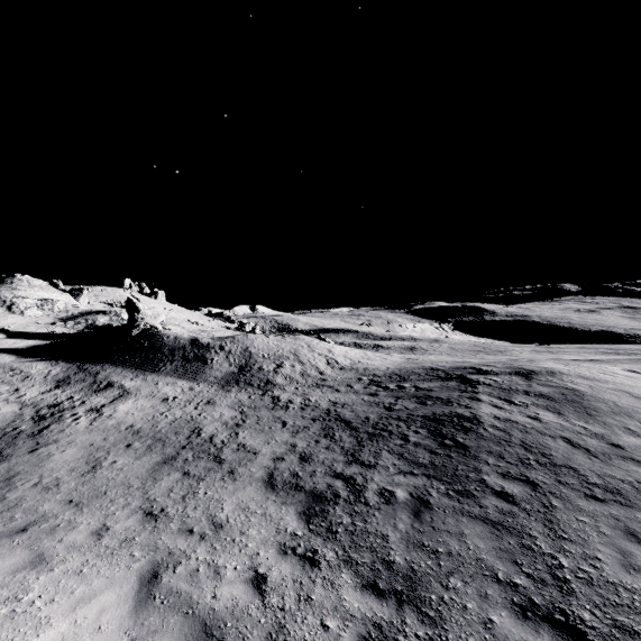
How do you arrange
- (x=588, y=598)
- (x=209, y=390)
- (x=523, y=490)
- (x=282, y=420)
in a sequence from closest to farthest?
(x=588, y=598) → (x=523, y=490) → (x=282, y=420) → (x=209, y=390)

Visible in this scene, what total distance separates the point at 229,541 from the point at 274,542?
0.94 meters

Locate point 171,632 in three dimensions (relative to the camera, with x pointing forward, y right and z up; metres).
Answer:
(5.50, -2.26, -4.71)

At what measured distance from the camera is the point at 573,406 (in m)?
14.3

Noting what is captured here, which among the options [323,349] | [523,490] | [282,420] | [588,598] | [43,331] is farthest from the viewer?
[43,331]

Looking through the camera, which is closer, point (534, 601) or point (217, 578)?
point (534, 601)

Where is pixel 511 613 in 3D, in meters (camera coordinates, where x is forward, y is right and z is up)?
(5.66, 2.91, -4.48)

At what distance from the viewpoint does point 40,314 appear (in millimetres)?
41920

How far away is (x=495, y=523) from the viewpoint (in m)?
7.68

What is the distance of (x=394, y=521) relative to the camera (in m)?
8.02

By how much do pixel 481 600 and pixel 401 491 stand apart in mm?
3318

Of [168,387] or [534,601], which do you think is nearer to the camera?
[534,601]

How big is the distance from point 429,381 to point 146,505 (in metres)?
15.4

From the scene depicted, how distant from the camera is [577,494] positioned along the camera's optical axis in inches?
340

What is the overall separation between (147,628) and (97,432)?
11.8 m

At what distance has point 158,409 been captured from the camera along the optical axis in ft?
60.3

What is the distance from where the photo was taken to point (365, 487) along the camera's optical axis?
947 centimetres

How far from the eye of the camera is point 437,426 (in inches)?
517

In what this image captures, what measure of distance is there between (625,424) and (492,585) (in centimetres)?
995

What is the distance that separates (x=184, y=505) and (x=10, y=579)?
336 centimetres

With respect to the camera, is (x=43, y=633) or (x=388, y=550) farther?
(x=388, y=550)

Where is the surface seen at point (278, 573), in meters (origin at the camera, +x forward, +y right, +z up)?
(6.66, -0.77, -4.62)

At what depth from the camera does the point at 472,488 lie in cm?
901
